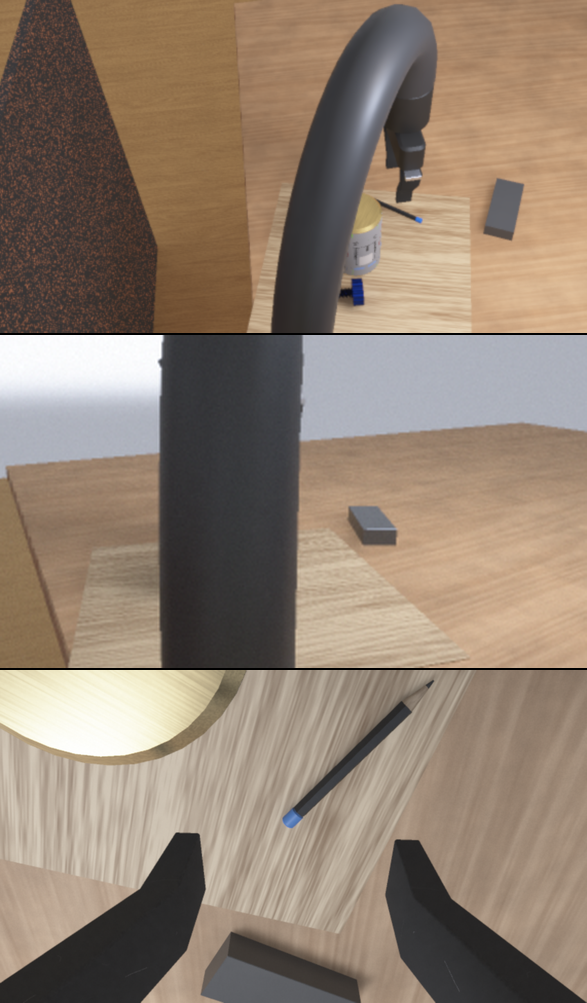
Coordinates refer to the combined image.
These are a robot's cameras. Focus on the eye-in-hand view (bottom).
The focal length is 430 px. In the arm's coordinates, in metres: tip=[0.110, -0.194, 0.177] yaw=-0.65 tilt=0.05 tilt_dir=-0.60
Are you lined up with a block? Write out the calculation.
Block: pixel (272, 977)
Where the gripper would land: (289, 749)
Error right in the image: about -0.009 m
Error up in the image: about -0.147 m
Image right, in the arm's axes = (cos(yaw), sin(yaw)) = (cos(-0.65), sin(-0.65)) = (0.796, -0.605)
Image up, in the arm's axes = (-sin(yaw), cos(yaw)) = (0.605, 0.796)
Move = error right * image right + error up * image up = -0.009 * (0.796, -0.605) + (-0.147) * (0.605, 0.796) = (-0.096, -0.112) m
Target = tip + move = (0.110, -0.194) + (-0.096, -0.112) = (0.014, -0.306) m
Length of the move = sqrt((-0.096)^2 + (-0.112)^2) = 0.148 m
Lined up (within 0.02 m)? 0.148 >= 0.02, so no
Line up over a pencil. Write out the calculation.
Pencil: pixel (355, 757)
Where the gripper would land: (289, 749)
Error right in the image: about 0.032 m
Error up in the image: about -0.001 m
Image right, in the arm's axes = (cos(yaw), sin(yaw)) = (cos(-0.65), sin(-0.65)) = (0.796, -0.605)
Image up, in the arm's axes = (-sin(yaw), cos(yaw)) = (0.605, 0.796)
Move = error right * image right + error up * image up = 0.032 * (0.796, -0.605) + (-0.001) * (0.605, 0.796) = (0.025, -0.020) m
Target = tip + move = (0.110, -0.194) + (0.025, -0.020) = (0.135, -0.214) m
Length of the move = sqrt(0.025^2 + (-0.020)^2) = 0.032 m
Lined up before the move (within 0.02 m)? 0.032 >= 0.02, so no
